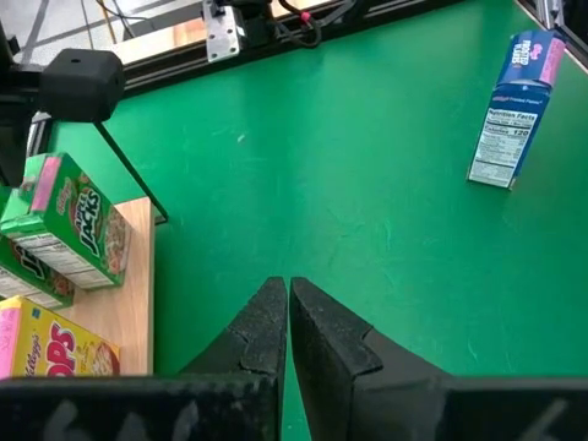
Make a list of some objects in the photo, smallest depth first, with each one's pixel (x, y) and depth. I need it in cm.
1. blue cereal box: [521, 94], 31.3 cm
2. wooden shelf: [123, 315], 37.3 cm

